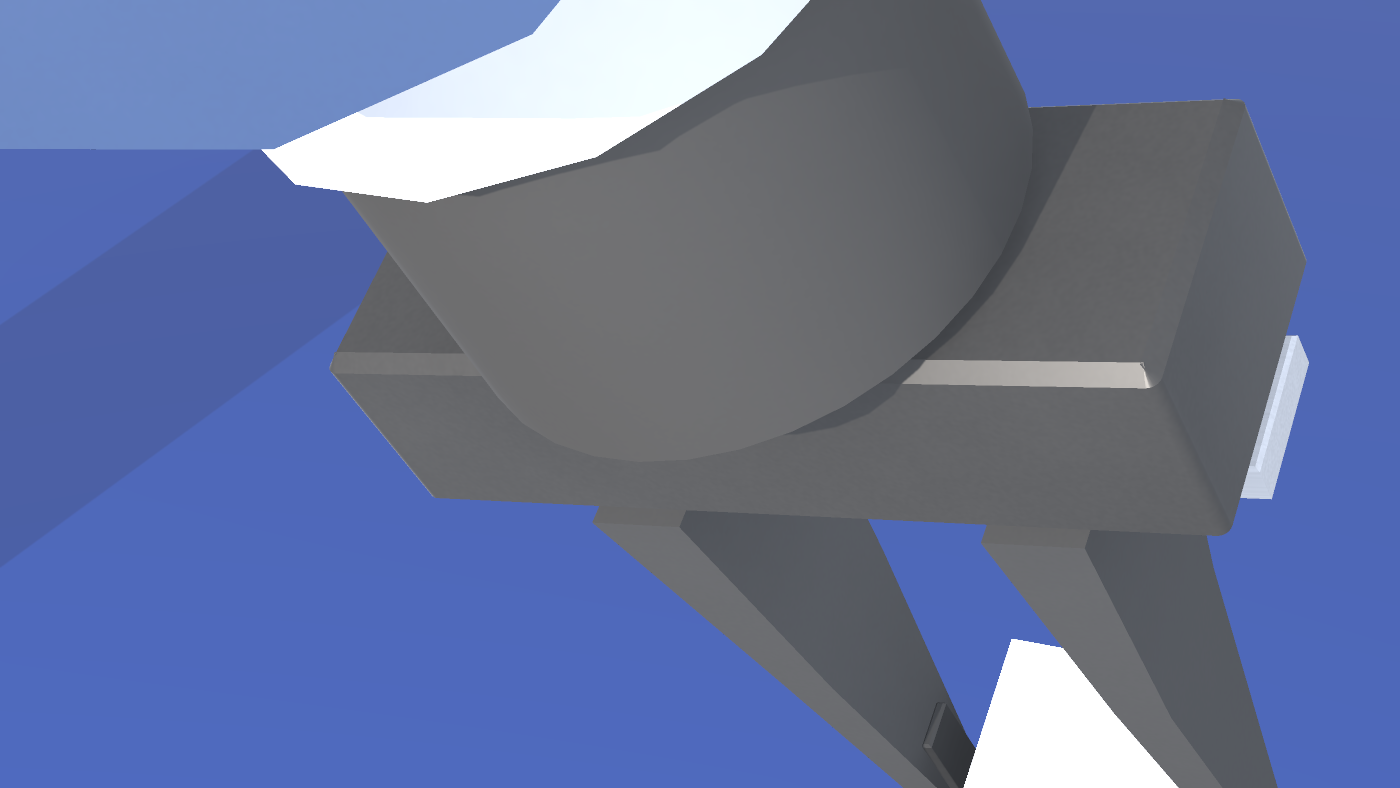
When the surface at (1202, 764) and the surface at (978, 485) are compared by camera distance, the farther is the surface at (1202, 764).
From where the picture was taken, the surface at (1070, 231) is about 11.3 inches away.
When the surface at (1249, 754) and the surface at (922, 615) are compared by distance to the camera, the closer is the surface at (1249, 754).
